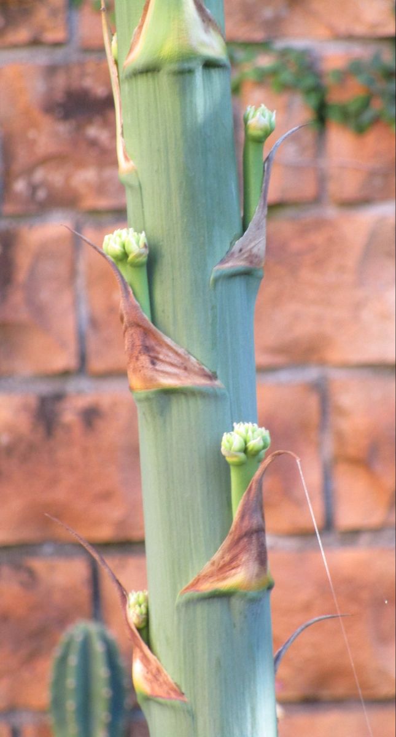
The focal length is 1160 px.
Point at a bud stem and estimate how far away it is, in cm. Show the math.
Location: (254, 156)
Endpoints: (247, 228), (261, 104)
Size in pixels = sqrt((261 - 247)^2 + (228 - 104)^2) = 125 px
Physical size ≈ 11.0 cm
Distance = focal length * physical size / size in pixels = 1160 * 11.0 / 125 = 102.1 cm
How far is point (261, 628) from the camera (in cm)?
100.5
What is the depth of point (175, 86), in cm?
97.8
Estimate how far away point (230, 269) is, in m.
0.985
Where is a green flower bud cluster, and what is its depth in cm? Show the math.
Location: (245, 443)
Endpoints: (222, 453), (269, 432)
Size in pixels = sqrt((269 - 222)^2 + (453 - 432)^2) = 51 px
Physical size ≈ 4.2 cm
Distance = focal length * physical size / size in pixels = 1160 * 4.2 / 51 = 95.5 cm
